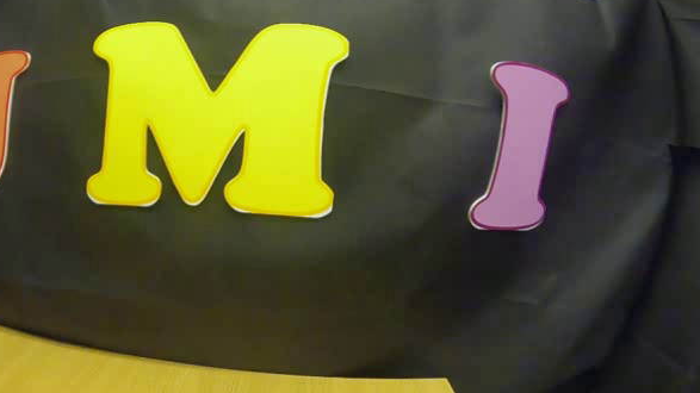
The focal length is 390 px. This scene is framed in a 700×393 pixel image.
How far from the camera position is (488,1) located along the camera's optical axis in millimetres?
540

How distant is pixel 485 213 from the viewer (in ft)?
1.890

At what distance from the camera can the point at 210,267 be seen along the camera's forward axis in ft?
1.767

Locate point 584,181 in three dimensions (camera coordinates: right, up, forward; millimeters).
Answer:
(424, 49, 594)

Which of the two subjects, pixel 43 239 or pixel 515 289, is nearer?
pixel 43 239

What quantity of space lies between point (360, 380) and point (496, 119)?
579 mm

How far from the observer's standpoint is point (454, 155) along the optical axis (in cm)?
55.1

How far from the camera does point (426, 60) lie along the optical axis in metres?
0.532

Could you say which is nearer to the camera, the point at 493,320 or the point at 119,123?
the point at 119,123

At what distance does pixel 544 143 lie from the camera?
56.9 centimetres

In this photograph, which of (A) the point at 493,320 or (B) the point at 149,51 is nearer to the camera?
(B) the point at 149,51

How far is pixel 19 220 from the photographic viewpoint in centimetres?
46.1

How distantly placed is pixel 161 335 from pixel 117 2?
64.8cm

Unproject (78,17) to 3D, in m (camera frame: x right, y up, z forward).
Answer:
(-0.397, 0.354, 0.432)

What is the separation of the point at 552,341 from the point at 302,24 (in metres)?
0.796

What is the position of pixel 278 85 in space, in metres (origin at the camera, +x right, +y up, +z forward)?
(-0.091, 0.176, 0.500)

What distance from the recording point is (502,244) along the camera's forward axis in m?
0.596

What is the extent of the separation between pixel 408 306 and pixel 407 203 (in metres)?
0.202

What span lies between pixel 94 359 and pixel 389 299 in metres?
0.567

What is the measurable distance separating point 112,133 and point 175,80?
12.8 cm

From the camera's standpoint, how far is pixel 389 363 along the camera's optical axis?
2.139ft
